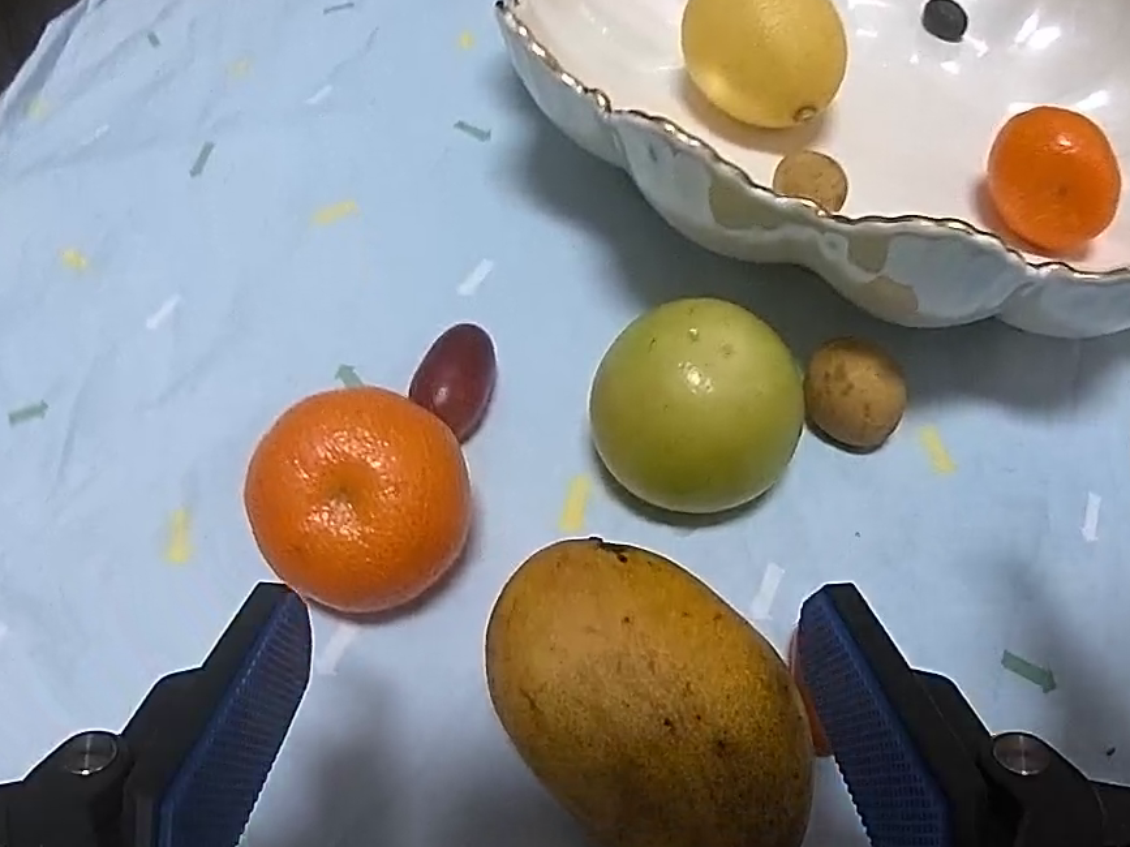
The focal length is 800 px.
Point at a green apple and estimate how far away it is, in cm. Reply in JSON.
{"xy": [696, 407], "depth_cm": 15.7}
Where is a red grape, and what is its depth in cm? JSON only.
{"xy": [454, 382], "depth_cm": 19.0}
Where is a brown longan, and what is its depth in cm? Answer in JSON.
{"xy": [855, 392], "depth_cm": 18.0}
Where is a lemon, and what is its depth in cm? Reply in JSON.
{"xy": [764, 43], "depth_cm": 22.0}
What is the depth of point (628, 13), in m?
0.274
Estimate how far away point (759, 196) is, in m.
0.160
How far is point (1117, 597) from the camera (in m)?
0.161
